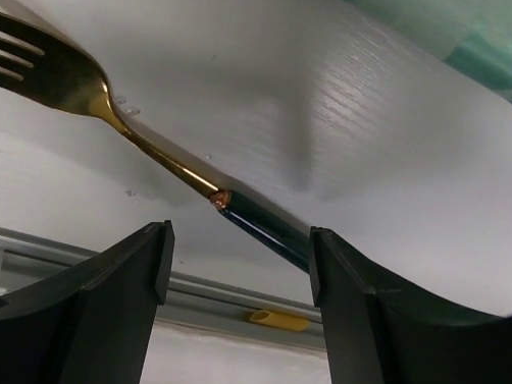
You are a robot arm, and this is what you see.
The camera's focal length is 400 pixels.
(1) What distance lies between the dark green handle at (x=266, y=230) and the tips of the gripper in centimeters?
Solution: Approximately 1.8 cm.
